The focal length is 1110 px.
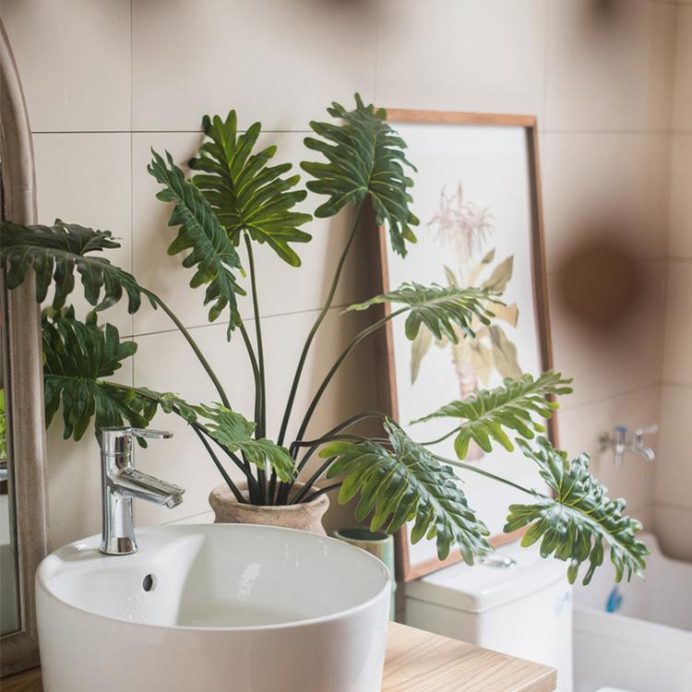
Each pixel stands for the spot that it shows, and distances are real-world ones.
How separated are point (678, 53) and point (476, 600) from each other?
1678 mm

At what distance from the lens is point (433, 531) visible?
4.72 feet

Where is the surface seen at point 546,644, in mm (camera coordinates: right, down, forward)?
(403, 600, 2221)

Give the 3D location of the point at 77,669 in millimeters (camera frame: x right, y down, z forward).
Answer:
(-292, 352, 1202)

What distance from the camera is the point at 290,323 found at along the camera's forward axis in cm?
192

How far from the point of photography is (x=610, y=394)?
2.85 m

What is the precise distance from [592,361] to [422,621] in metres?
0.94

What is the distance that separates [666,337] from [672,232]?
0.29 m

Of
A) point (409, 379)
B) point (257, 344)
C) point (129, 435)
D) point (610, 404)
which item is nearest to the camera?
point (129, 435)

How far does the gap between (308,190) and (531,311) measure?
2.35ft

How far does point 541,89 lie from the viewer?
2.47 m

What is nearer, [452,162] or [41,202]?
[41,202]

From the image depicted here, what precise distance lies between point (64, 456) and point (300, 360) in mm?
408

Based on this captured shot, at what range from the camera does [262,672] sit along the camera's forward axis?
3.82ft

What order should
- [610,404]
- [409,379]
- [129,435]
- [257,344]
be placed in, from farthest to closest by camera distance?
[610,404] > [409,379] > [257,344] > [129,435]

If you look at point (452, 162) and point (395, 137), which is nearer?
point (395, 137)

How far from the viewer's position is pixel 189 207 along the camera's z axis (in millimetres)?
1505

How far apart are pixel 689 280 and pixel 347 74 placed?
55.5 inches

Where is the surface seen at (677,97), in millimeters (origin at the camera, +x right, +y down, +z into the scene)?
(888, -666, 2961)

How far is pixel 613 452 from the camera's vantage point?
2850 mm

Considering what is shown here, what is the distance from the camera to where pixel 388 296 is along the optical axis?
67.3 inches

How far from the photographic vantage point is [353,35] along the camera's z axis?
197cm
